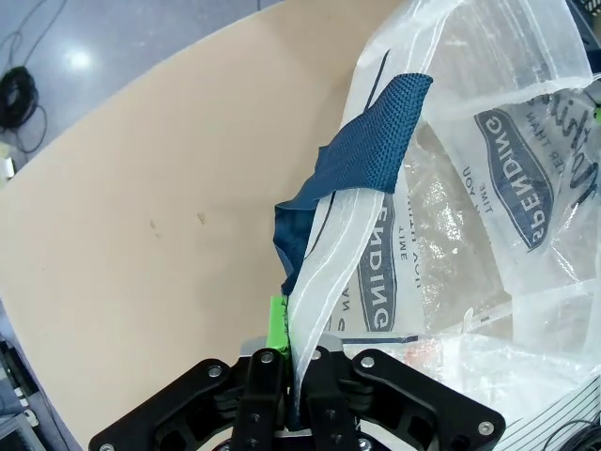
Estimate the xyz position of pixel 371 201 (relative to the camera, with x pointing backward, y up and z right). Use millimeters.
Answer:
(-116, 10, 25)

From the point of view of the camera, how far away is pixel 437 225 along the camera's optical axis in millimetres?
334

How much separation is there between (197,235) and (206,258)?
0.087 ft

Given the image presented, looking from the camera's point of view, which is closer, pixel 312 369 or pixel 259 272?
pixel 312 369

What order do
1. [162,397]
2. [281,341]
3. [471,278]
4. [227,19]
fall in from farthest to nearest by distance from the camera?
[227,19], [471,278], [281,341], [162,397]

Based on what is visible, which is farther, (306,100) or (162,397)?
(306,100)

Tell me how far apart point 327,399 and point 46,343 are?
1.578 ft

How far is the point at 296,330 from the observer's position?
0.389ft

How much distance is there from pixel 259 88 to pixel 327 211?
25.9 cm

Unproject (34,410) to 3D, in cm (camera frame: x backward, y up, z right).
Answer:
(-136.1, -106.7, -157.9)

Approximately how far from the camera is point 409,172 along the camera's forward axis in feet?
1.081

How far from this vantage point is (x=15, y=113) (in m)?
1.277

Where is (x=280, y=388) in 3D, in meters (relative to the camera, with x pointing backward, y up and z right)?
(-0.094, -0.047, -0.006)

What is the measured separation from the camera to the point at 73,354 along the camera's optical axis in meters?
0.369

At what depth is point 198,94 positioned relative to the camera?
345 mm

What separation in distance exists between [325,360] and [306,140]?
0.268 m

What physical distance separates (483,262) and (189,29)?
1462 millimetres

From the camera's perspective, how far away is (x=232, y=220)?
0.349m

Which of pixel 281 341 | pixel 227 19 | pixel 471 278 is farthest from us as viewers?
pixel 227 19

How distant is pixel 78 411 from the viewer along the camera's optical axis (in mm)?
376

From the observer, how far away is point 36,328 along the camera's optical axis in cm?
37.2

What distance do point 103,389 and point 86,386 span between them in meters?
0.031

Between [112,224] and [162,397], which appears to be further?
[112,224]
